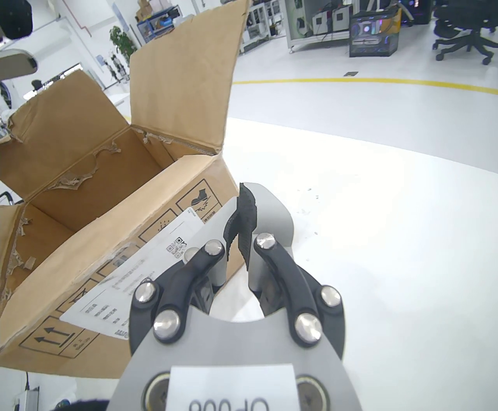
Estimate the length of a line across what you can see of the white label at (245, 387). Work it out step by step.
Physical size ≈ 3.5 cm
Opposite edges: (168, 387), (296, 387)
Size in pixels = 296 − 168 = 128 px
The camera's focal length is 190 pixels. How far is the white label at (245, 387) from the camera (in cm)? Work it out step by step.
Distance from the camera = focal length × physical size ÷ size in pixels = 190 × 3.5 ÷ 128 = 5.2 cm
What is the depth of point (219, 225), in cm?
10.3
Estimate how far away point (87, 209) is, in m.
0.31
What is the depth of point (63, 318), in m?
0.13
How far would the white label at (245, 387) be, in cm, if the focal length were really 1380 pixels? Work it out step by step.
Distance from the camera = focal length × physical size ÷ size in pixels = 1380 × 3.5 ÷ 128 = 37.7 cm
